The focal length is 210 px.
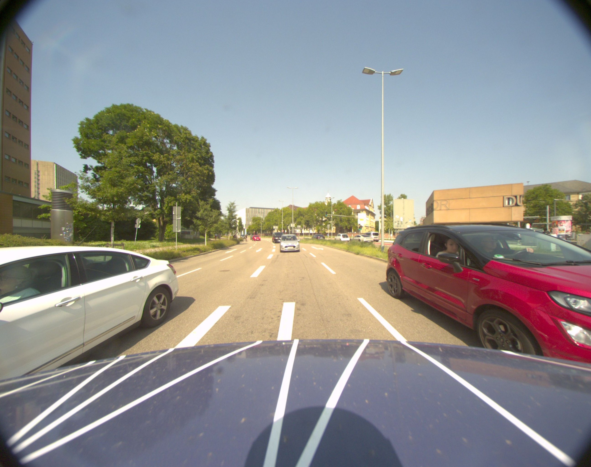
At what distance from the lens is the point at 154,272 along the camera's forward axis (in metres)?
3.83

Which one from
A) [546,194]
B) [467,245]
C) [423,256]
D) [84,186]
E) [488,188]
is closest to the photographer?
[467,245]

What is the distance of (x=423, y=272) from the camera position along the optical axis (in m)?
3.53

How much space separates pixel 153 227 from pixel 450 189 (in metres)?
48.0

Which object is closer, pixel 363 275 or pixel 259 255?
pixel 363 275

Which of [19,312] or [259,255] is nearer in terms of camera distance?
[19,312]

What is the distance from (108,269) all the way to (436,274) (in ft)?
17.3

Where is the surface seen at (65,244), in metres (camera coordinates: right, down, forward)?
(-14.53, 0.53, 13.02)

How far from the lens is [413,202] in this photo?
1134cm

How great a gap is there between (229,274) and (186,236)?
4075 cm

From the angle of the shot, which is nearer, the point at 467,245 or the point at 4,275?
the point at 4,275

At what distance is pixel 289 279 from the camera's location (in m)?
7.53

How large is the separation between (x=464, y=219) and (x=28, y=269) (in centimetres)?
3644

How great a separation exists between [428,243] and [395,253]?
3.74 feet

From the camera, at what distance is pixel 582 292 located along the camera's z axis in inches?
79.0

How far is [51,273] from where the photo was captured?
7.54 ft

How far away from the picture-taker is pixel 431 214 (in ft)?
109

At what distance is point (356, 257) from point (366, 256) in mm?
793

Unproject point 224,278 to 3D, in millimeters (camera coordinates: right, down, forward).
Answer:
(-2865, 1682, 8203)

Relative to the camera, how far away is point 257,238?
166 ft

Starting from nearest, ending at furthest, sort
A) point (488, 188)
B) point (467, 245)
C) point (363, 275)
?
point (467, 245) → point (363, 275) → point (488, 188)

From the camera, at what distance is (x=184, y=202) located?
2712 centimetres

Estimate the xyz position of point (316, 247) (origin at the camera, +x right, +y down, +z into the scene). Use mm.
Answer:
(2264, 1351, 23402)
